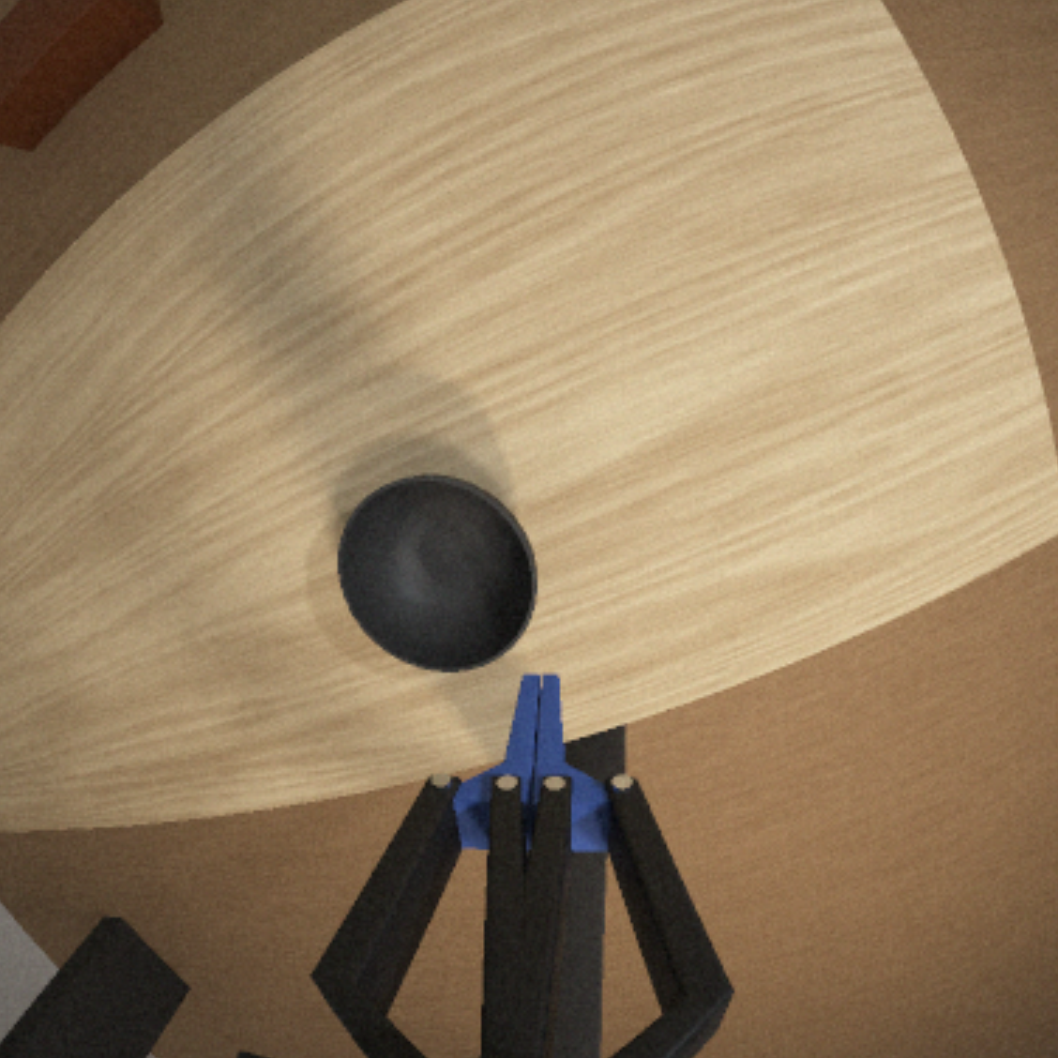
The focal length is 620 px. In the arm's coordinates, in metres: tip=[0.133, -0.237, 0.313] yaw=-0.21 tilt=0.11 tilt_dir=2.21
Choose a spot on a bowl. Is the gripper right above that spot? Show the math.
Bowl: at (437, 572)
Where the gripper would land: (589, 500)
Gap right in the image ≈ -0.111 m
Gap up in the image ≈ -0.054 m
Image right, in the arm's axes = (cos(yaw), sin(yaw)) = (cos(-0.21), sin(-0.21)) = (0.978, -0.208)
Image up, in the arm's axes = (-sin(yaw), cos(yaw)) = (0.208, 0.978)
Move = gap right × image right + gap up × image up = -0.111 × (0.978, -0.208) + (-0.054) × (0.208, 0.978) = (-0.120, -0.030) m
Target = tip + move = (0.133, -0.237) + (-0.120, -0.030) = (0.013, -0.267) m
Length of the move = √((-0.120)² + (-0.030)²) = 0.124 m
Lined up (within 0.02 m)? 0.124 ≥ 0.02, so no
